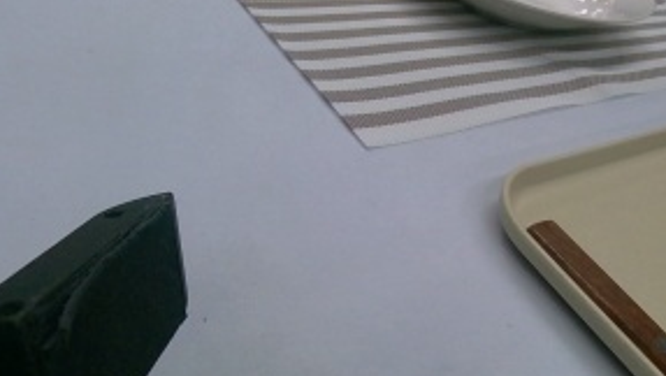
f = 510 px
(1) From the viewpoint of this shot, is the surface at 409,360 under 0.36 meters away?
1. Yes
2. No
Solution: 1
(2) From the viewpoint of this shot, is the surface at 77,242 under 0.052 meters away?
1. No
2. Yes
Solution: 1
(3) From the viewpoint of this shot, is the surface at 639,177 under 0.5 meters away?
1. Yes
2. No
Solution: 1
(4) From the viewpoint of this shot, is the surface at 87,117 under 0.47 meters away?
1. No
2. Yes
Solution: 2
